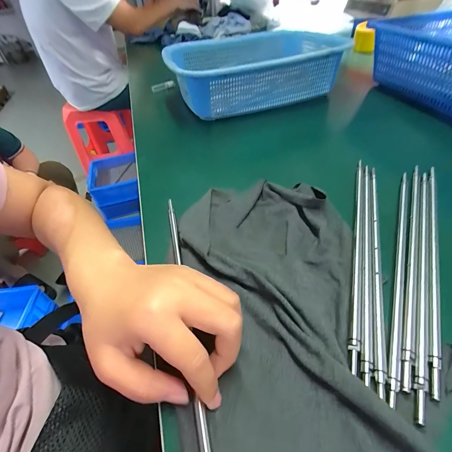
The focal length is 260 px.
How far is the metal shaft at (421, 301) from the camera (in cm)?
23.1
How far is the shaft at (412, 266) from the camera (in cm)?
24.6
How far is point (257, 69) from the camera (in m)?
0.486
